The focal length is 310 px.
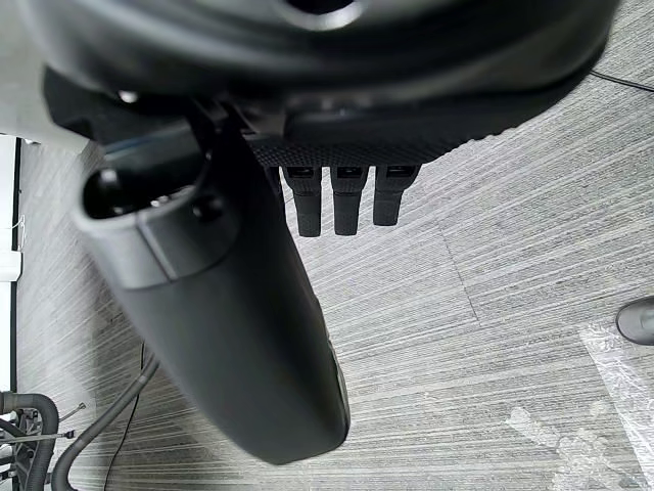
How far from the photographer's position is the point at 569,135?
52.8cm

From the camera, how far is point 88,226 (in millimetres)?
47

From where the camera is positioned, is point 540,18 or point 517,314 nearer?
point 540,18

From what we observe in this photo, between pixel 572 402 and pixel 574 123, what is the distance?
472mm

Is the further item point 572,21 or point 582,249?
point 582,249

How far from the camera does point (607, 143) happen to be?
498mm

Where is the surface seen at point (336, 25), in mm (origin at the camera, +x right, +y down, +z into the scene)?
(1, -29, 40)

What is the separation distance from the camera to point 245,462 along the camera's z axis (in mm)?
963

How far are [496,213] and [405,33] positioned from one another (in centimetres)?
62.6

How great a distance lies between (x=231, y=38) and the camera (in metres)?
0.04

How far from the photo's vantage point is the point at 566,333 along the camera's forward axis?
0.51m

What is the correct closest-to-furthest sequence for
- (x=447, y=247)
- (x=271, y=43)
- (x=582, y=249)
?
(x=271, y=43), (x=582, y=249), (x=447, y=247)

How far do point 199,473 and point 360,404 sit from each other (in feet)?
2.55

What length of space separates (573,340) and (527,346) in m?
0.07

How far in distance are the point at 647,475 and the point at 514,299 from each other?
1.029 feet

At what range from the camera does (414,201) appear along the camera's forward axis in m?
0.68

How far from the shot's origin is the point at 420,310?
0.67 metres

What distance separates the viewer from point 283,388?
6.8cm

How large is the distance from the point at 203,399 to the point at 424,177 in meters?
0.68

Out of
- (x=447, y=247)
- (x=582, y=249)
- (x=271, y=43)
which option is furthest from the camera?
(x=447, y=247)

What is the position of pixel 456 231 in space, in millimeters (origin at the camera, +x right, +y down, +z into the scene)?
(255, -39, 628)

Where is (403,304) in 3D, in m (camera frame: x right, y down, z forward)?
(0.161, 0.120, 0.689)
